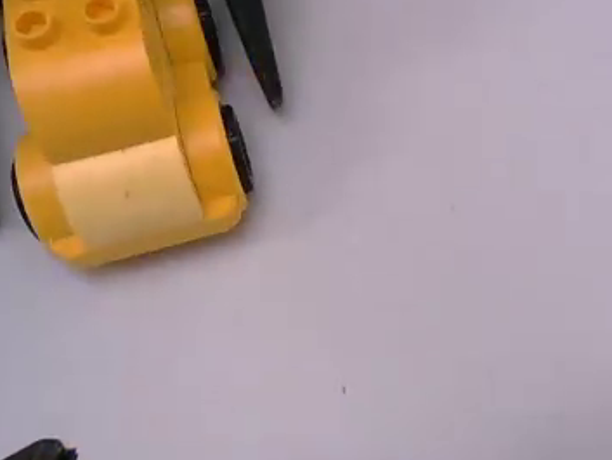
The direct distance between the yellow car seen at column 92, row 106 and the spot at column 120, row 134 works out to 0.9 centimetres.
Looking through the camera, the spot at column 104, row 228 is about 17.8 centimetres away.
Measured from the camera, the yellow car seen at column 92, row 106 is 17.0 centimetres away.
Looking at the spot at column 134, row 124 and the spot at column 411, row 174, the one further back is the spot at column 411, row 174.
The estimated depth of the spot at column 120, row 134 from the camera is 17.5 centimetres.
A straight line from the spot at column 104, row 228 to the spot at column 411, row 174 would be 9.0 centimetres long.
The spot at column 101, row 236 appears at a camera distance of 17.9 centimetres.
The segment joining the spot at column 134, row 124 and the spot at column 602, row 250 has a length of 13.5 centimetres.
